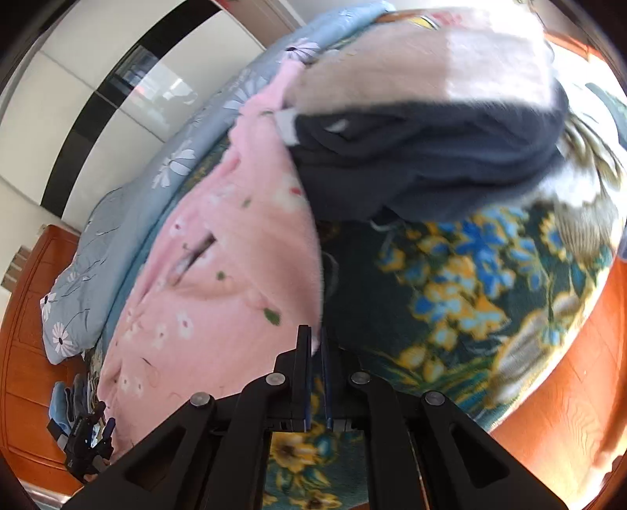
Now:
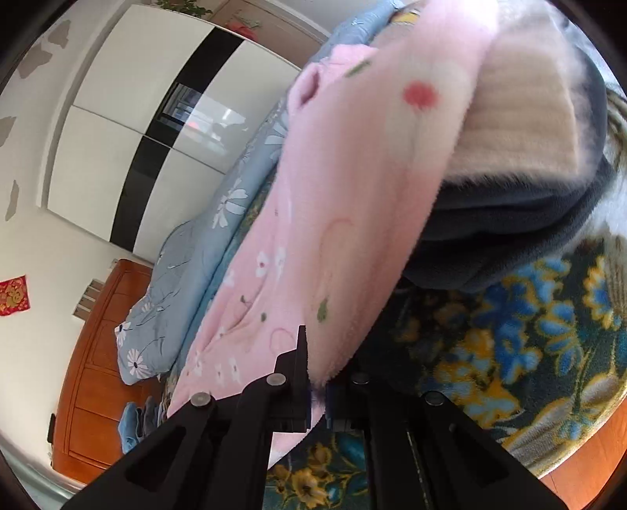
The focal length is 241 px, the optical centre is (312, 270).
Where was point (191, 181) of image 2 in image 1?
[130, 146]
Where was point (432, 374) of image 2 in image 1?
[423, 293]
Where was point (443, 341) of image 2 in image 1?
[430, 266]
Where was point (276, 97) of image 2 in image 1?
[233, 72]
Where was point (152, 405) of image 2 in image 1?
[80, 383]
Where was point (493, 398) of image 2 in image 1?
[483, 312]
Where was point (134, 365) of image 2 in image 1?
[59, 341]
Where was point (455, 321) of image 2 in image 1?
[438, 250]
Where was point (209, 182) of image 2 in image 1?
[147, 149]
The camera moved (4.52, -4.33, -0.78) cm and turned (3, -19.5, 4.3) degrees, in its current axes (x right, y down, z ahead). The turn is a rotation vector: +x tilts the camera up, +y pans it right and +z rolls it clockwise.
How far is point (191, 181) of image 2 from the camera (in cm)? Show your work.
In image 1: (130, 146)
Lens distortion: too large to triangulate
Depth by eye ≈ 166.2 cm
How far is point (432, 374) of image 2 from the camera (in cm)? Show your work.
In image 1: (423, 293)
Lens distortion: too large to triangulate
Depth by eye ≈ 11.4 cm
